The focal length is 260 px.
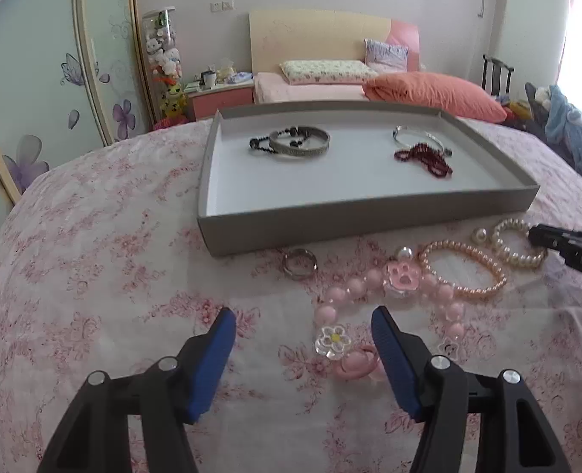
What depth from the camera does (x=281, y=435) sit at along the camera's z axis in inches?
3.76

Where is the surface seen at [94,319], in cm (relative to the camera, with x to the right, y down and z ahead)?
(-13.6, 5.4, 13.5)

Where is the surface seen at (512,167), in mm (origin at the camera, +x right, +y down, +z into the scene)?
(257, -85, 217)

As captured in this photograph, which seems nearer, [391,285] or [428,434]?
[428,434]

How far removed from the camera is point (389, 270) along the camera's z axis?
0.480 ft

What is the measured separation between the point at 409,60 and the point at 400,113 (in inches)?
87.75

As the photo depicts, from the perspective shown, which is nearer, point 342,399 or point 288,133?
point 342,399

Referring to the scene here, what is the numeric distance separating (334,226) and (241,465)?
5.81 inches

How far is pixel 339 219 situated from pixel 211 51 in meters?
2.17

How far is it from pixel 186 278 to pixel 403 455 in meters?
0.16

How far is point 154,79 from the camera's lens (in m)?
1.53

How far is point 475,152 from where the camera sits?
0.27m

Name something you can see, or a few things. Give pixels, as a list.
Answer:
- silver ring (300, 262)
- pink bead bracelet (391, 289)

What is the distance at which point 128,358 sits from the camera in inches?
4.69

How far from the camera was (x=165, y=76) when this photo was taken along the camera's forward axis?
1.52 metres

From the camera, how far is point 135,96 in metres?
1.49

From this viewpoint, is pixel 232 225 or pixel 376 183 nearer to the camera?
pixel 232 225

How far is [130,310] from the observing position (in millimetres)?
142
